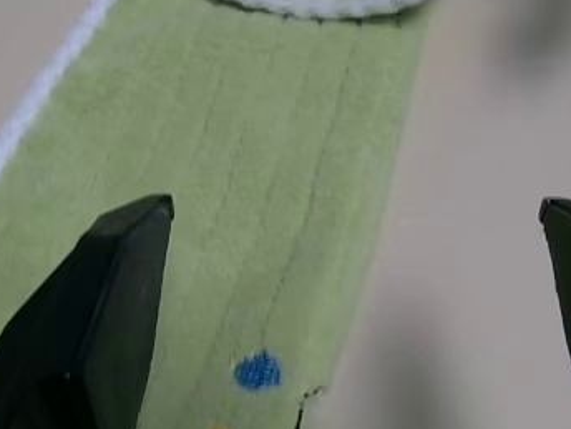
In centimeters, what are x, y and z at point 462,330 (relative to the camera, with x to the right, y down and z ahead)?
(5.1, 3.3, 19.3)

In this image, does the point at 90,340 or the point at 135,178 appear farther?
the point at 135,178

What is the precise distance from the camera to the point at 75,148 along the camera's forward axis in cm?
20.7

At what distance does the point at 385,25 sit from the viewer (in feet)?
0.80

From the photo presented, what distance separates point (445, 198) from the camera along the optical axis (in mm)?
214

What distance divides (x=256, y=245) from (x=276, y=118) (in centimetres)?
4.5

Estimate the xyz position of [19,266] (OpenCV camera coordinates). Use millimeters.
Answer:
(-75, 15, 188)

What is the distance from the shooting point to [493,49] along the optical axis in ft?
0.81

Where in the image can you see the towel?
(279, 130)

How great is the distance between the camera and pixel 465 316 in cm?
19.5

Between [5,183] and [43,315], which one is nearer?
[43,315]

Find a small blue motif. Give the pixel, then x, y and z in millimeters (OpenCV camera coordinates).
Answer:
[256,371], at (-8, 42, 180)

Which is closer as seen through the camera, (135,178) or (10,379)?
(10,379)

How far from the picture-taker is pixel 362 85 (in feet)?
0.75

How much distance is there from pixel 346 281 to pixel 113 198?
7.4 cm

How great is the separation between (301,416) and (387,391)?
25 mm

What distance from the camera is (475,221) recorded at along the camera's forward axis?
210 mm

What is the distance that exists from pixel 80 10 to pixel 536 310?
7.71 inches

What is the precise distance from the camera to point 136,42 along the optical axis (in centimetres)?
22.8
